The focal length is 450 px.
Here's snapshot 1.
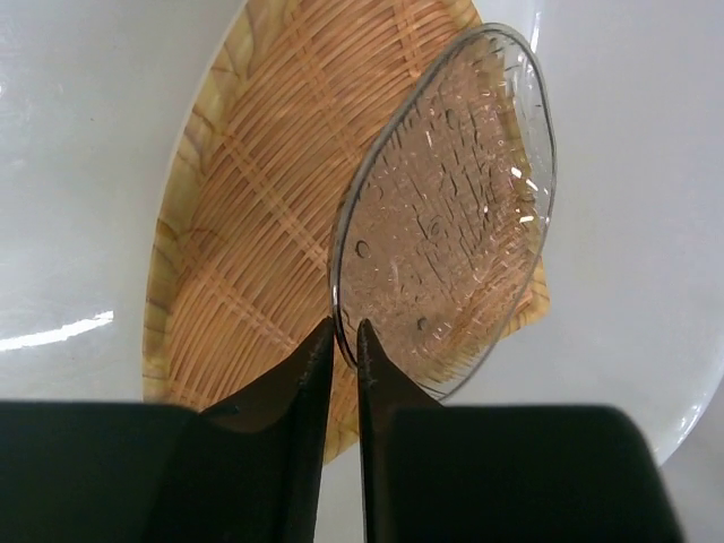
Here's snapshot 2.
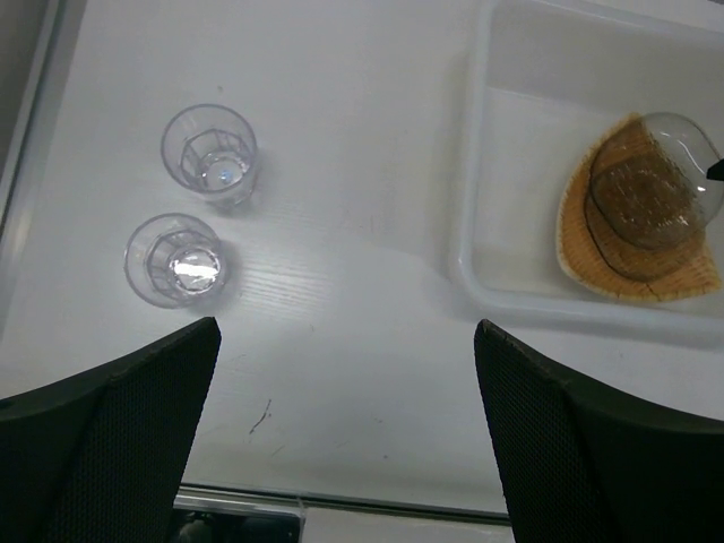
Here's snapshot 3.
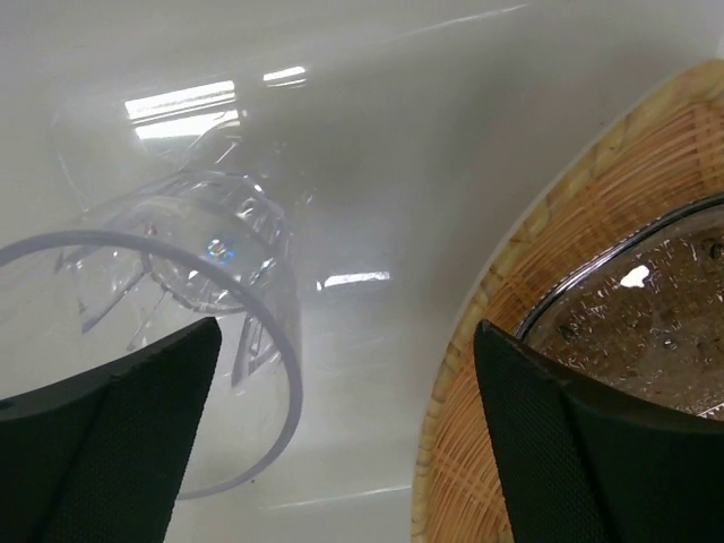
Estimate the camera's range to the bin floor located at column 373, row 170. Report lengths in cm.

Approximately 17.9 centimetres.

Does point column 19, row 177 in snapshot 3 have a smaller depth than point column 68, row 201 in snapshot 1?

No.

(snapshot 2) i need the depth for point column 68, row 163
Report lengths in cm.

Approximately 45.9 centimetres.

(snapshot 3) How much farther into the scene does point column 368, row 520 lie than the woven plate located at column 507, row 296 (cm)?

Approximately 10.9 centimetres.

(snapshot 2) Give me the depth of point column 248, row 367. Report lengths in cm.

Approximately 46.5 centimetres.

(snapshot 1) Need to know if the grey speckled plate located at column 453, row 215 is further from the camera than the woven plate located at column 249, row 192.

Yes.

